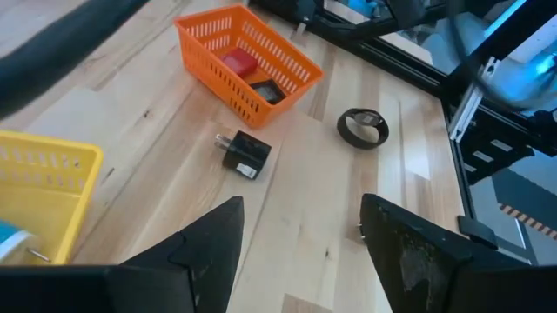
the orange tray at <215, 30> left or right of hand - left
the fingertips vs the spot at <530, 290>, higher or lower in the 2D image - higher
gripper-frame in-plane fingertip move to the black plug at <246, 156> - left: 4.3 cm and down: 3.5 cm
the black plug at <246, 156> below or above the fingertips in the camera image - above
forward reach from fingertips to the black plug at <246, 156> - 16.1 cm
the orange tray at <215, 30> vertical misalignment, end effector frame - up: 8.8 cm
